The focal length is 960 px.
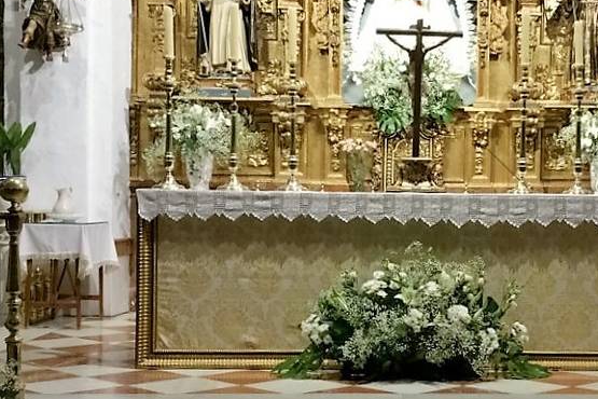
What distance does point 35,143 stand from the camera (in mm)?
8510

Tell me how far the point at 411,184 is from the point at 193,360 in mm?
1861

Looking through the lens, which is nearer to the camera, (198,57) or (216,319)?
(216,319)

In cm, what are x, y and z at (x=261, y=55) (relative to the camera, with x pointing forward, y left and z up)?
(943, 36, 140)

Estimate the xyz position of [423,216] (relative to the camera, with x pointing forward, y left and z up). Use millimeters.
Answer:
(6114, -796, -106)

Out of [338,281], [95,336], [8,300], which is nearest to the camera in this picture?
[8,300]

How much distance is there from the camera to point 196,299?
6.20m

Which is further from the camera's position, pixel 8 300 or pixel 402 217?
pixel 402 217

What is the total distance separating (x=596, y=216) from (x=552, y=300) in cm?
61

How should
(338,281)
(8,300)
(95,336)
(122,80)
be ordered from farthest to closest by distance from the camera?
1. (122,80)
2. (95,336)
3. (338,281)
4. (8,300)

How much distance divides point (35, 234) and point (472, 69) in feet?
14.5

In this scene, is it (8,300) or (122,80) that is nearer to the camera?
(8,300)

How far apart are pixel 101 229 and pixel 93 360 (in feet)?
6.40

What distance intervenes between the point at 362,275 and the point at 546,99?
3953 mm

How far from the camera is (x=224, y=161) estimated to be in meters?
7.90

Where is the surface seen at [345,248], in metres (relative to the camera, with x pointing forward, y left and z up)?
(6.23, -0.30, -0.32)

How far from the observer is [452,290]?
19.3 ft

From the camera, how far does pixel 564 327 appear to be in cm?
616

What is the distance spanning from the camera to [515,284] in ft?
20.0

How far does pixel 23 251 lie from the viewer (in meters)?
7.71

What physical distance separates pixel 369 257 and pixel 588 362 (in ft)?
5.17

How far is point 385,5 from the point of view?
9.43 meters

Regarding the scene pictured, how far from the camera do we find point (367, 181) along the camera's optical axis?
6.76 m
